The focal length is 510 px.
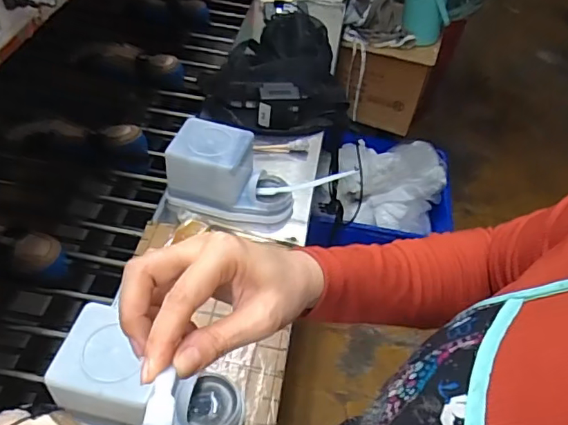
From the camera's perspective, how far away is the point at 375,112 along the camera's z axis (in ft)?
5.43

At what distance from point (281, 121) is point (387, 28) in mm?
717

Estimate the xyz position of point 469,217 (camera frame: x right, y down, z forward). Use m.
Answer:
(0.777, 0.022, 2.148)

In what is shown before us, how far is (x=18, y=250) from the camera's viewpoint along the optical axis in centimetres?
71.8

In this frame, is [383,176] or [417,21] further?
[383,176]

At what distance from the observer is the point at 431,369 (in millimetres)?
246

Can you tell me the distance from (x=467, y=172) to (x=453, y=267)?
201.1 centimetres

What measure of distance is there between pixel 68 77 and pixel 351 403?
110.6 cm

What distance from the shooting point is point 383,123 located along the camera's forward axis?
1.68m

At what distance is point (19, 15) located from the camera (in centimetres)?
39.0

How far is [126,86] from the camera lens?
1.09m

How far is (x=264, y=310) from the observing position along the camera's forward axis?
0.28m

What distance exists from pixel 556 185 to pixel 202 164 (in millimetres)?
1997

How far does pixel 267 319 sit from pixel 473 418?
11.6 centimetres

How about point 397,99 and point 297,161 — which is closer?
point 297,161

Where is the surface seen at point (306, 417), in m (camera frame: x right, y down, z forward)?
(0.062, 0.570, 1.422)

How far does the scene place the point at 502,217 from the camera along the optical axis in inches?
85.54

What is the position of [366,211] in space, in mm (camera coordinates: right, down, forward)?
(246, -3, 1532)

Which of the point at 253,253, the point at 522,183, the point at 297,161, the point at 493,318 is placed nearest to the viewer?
the point at 493,318

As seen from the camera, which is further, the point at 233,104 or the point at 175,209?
the point at 233,104

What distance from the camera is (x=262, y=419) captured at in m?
0.59

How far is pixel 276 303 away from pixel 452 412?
0.11 meters

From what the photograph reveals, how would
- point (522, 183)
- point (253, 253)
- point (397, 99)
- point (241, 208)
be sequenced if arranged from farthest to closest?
point (522, 183)
point (397, 99)
point (241, 208)
point (253, 253)
